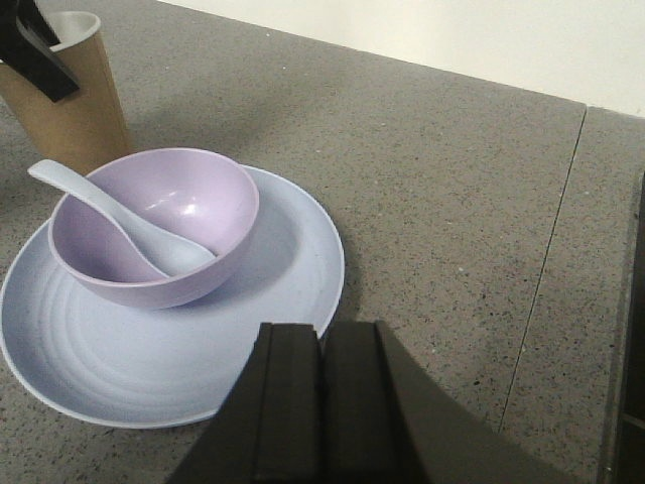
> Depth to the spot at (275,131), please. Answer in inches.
20.1 in.
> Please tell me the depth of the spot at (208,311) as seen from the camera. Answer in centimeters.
34.5 cm.
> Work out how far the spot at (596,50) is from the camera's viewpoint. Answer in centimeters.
52.5 cm.
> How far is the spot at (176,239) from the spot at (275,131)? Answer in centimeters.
18.2 cm.
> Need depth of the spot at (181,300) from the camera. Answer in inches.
12.1 in.
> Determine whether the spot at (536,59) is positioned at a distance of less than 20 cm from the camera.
No.
